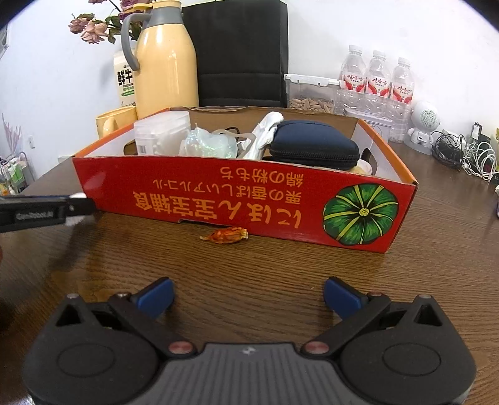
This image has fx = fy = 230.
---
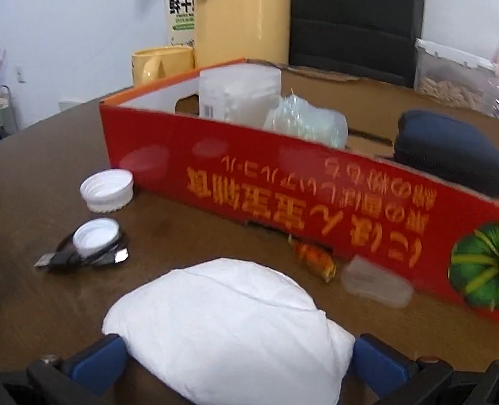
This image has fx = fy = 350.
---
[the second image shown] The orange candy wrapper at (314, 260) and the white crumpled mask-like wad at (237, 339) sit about 3.4 inches from each other.
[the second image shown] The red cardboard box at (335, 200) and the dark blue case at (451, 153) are 2.8 inches apart.
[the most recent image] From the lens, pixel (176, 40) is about 22.4 inches away.
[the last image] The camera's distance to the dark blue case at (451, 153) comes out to 6.4 inches.
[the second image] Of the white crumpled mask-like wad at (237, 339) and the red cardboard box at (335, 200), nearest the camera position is the white crumpled mask-like wad.
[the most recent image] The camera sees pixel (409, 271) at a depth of 7.0 inches.
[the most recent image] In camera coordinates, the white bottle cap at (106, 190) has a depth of 9.5 inches.
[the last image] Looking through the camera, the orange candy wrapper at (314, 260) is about 7.5 inches away.
